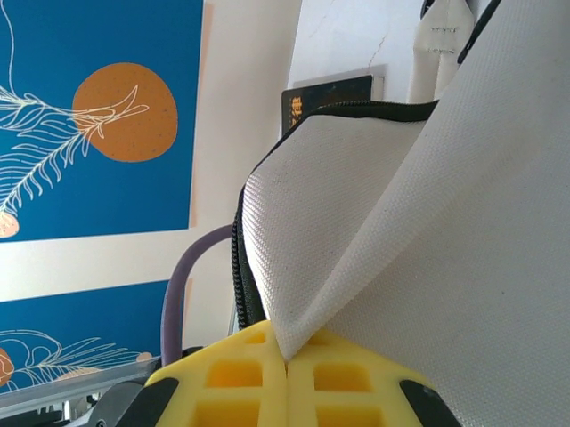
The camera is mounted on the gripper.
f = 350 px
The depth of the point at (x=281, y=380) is 2.5 inches.
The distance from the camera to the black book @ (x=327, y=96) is 18.0 inches.
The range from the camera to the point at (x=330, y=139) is 4.5 inches.
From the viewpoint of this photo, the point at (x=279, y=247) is 3.6 inches away.
